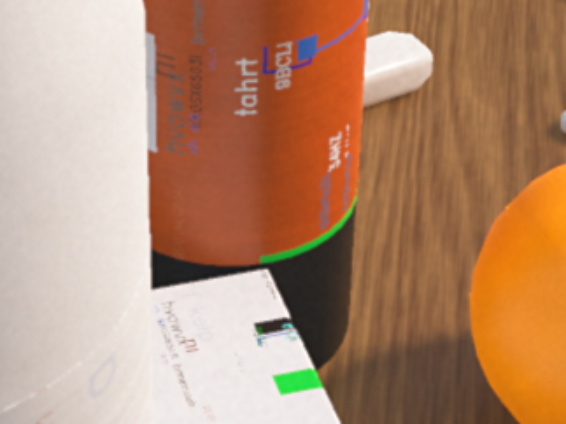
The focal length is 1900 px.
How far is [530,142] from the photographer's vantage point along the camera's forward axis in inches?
20.95

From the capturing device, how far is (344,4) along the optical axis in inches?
15.59

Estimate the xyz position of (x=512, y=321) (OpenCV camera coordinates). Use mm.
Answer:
(49, 23, 407)

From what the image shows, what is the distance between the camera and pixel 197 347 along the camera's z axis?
40.3 cm

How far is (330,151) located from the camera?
41.7 centimetres

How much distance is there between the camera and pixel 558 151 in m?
0.529

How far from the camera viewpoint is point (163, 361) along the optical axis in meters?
0.400

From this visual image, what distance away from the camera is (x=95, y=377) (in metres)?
0.242

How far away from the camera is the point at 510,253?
411 mm

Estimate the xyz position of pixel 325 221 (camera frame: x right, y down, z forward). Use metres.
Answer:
(0.009, 0.002, 0.429)

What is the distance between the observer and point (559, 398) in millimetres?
404
